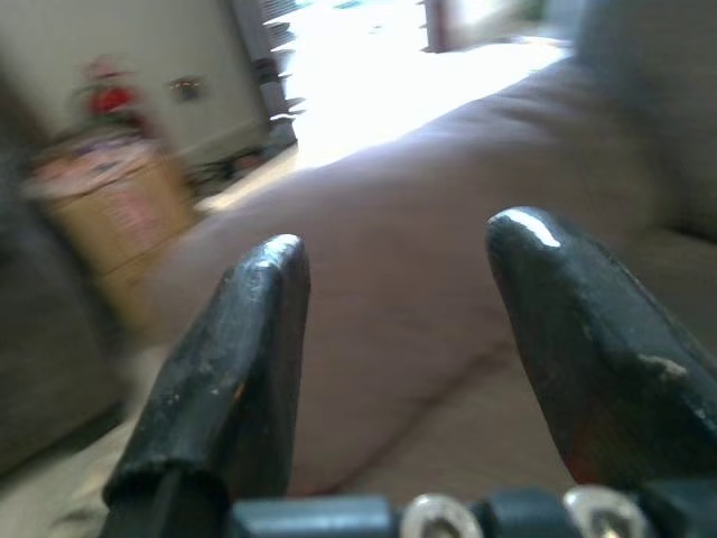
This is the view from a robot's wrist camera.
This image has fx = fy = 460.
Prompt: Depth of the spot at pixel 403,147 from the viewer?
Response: I'd say 49.3 centimeters.

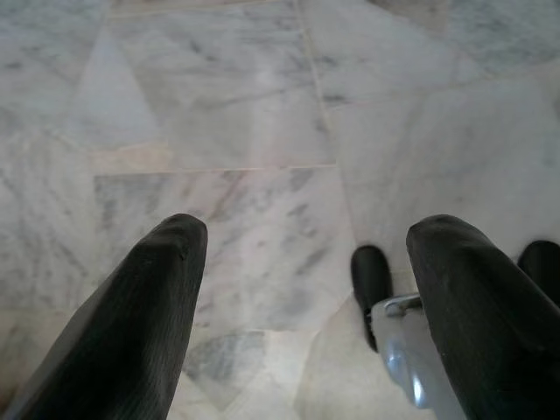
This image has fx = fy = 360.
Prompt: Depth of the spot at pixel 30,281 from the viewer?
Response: I'd say 77.4 centimeters.

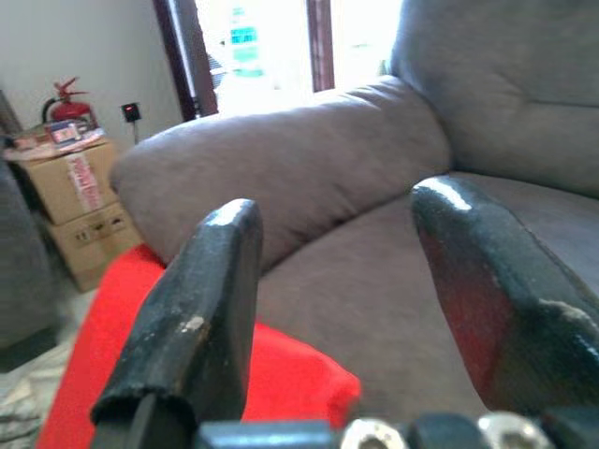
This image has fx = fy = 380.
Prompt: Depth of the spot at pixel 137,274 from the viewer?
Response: I'd say 47.6 centimeters.

